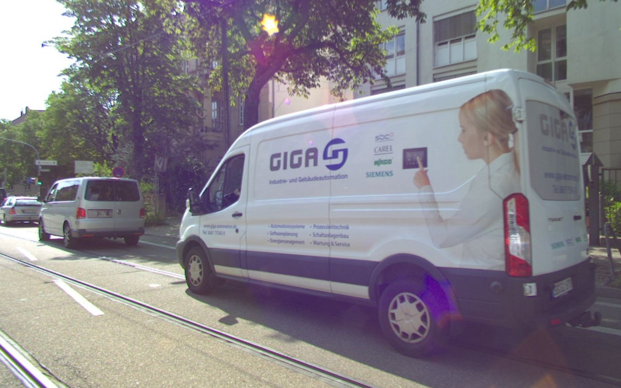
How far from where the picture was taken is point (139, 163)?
72.4 feet

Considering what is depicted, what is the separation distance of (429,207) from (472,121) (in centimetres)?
79

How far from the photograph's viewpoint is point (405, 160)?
3970 mm

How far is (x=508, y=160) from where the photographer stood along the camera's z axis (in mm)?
3328

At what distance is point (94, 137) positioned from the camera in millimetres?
44895

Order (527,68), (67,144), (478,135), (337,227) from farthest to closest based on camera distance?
(67,144)
(337,227)
(478,135)
(527,68)

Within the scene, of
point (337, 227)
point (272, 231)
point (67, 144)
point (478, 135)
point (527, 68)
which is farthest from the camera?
point (67, 144)

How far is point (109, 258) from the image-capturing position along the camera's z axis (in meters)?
10.8

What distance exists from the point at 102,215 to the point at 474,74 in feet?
36.6

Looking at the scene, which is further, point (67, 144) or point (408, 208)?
point (67, 144)

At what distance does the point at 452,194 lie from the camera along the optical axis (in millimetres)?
3633

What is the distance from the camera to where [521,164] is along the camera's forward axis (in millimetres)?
3263

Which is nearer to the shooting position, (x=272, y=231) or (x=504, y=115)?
(x=504, y=115)

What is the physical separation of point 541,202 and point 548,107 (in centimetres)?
69

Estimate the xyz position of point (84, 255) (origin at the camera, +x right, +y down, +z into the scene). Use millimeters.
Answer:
(-5630, 1484, 11417)

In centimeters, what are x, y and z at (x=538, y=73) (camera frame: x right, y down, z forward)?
(178, -91, 331)

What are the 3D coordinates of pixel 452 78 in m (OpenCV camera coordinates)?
(1.25, -0.98, 3.77)

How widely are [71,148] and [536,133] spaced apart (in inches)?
1893

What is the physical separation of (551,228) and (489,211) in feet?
1.50

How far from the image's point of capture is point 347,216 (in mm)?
4431

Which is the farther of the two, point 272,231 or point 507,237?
point 272,231

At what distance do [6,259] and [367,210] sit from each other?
33.4ft

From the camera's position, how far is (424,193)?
3859mm
